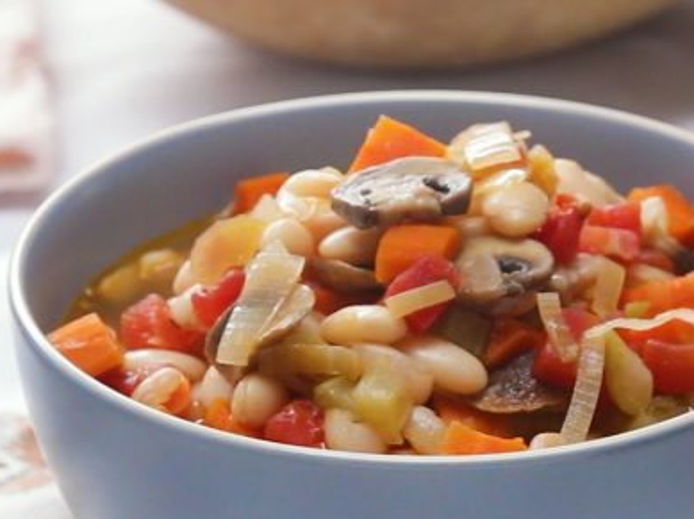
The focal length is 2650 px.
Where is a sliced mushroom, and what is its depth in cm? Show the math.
Pixel: (404, 193)
Opposite edges: (332, 202), (471, 184)
Size in the image = √((471 − 332)² + (202 − 184)²) = 140 px
Actual size ≈ 2.5 cm
Distance from the camera = focal length × actual size ÷ size in the image = 2650 × 2.5 ÷ 140 = 47.3 cm
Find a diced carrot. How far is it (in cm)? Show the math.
Pixel: (395, 143)
Opposite edges: (359, 148), (439, 141)
Size in the image = √((439 − 359)² + (148 − 141)²) = 80 px
Actual size ≈ 1.5 cm
Distance from the camera = focal length × actual size ÷ size in the image = 2650 × 1.5 ÷ 80 = 49.7 cm
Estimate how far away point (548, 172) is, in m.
0.500
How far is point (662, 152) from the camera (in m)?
0.540
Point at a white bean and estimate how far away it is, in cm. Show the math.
Pixel: (446, 364)
Opposite edges: (405, 339), (484, 386)
Size in the image = √((484 − 405)² + (386 − 339)²) = 92 px
Actual size ≈ 1.6 cm
Distance from the camera = focal length × actual size ÷ size in the image = 2650 × 1.6 ÷ 92 = 46.1 cm
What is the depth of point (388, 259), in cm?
47.3
